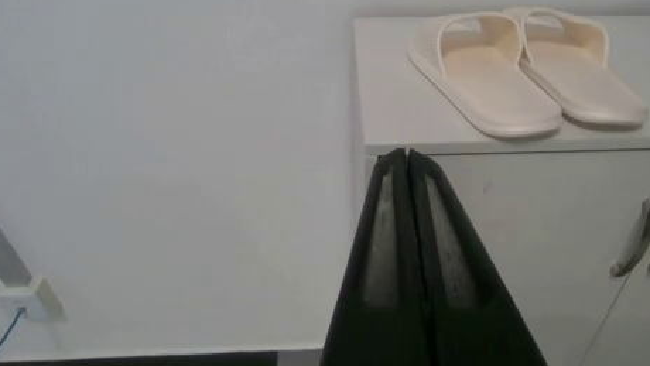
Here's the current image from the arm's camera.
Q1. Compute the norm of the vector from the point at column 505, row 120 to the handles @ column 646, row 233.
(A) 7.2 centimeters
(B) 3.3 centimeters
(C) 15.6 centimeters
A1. C

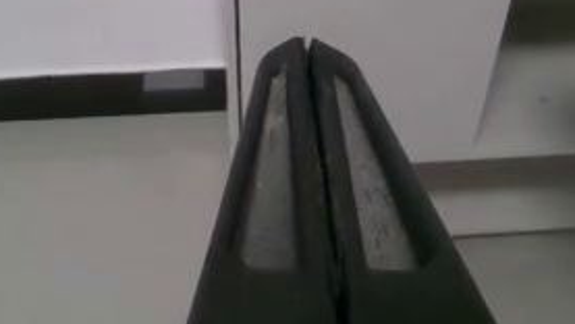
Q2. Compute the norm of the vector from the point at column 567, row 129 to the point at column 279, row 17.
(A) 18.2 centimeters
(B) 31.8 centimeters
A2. B

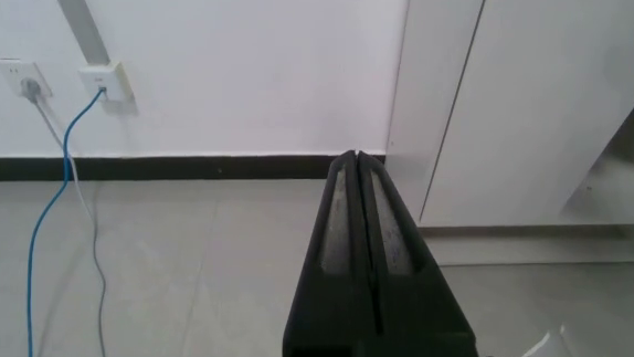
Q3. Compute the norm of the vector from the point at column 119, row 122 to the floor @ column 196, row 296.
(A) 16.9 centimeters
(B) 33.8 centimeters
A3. B

